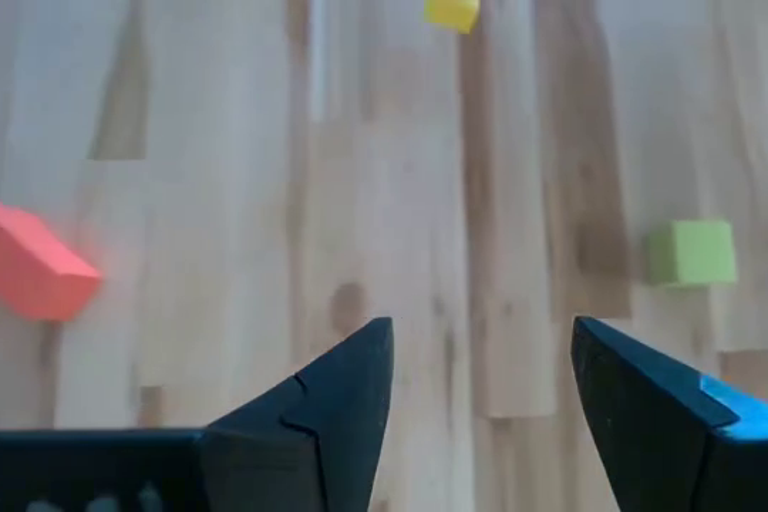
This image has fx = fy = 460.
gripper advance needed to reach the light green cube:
0.114 m.
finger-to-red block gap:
0.240 m.
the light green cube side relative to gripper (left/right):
Right.
